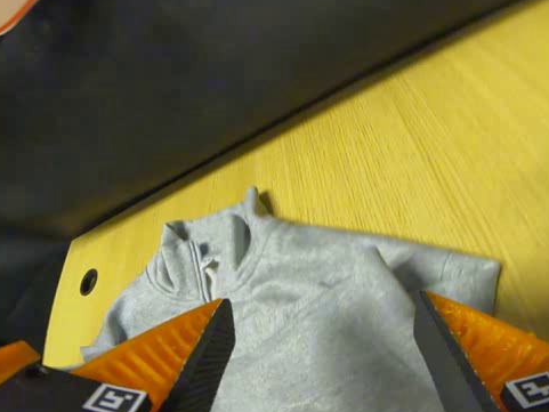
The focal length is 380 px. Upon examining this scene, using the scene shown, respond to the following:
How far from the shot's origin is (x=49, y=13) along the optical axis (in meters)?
0.27

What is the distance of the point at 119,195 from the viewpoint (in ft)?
1.69

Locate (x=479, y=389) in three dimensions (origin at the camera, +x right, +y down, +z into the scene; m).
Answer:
(0.051, 0.058, 0.075)

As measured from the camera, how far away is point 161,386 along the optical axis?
90 mm

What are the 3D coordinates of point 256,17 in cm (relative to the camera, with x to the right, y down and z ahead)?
(-2.2, -20.1, 30.7)

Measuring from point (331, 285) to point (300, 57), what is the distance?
252 mm

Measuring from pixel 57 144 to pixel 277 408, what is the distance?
413mm

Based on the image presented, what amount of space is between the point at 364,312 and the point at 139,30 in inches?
13.59

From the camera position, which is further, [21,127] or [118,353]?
[21,127]

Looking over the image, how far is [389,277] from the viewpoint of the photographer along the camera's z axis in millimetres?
237

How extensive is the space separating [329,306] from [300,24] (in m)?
0.29

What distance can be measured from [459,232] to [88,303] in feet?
1.78

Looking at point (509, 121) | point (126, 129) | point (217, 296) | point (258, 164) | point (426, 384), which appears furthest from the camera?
point (258, 164)

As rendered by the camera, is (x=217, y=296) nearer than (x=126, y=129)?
Yes

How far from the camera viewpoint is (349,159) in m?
0.38

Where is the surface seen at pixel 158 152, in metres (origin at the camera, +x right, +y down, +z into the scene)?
(-0.148, -0.072, 0.442)

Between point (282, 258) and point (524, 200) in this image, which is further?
point (282, 258)

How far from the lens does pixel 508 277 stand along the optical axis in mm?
214

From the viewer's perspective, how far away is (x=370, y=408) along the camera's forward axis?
19.6 cm

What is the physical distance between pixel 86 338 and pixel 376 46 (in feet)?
1.94

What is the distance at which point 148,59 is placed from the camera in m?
0.34

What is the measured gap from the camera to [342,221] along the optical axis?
0.34 meters

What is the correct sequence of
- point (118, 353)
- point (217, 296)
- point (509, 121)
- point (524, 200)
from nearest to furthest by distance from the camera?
point (118, 353)
point (524, 200)
point (509, 121)
point (217, 296)
